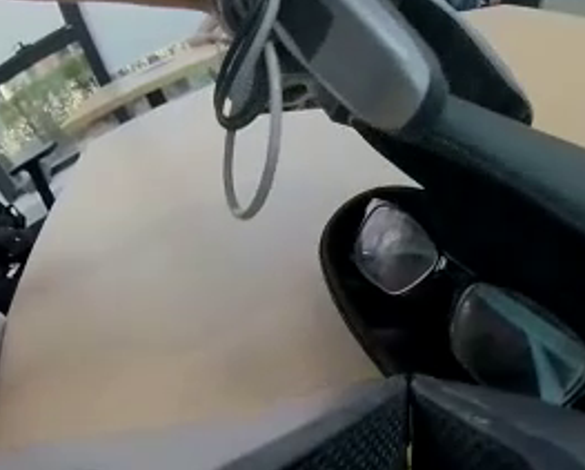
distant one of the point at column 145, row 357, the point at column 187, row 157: the point at column 187, row 157
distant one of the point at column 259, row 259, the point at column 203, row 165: the point at column 203, row 165
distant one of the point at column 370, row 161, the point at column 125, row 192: the point at column 125, row 192
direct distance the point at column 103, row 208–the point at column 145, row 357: 23.6 centimetres
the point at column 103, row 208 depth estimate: 38.1 centimetres
